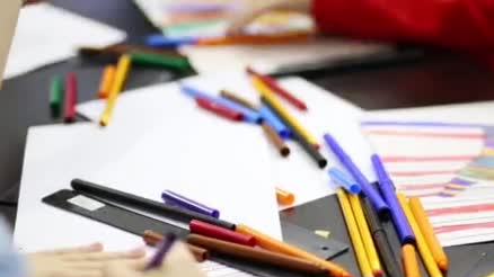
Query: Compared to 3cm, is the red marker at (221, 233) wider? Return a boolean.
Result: false
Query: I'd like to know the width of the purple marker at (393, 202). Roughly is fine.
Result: approximately 1cm
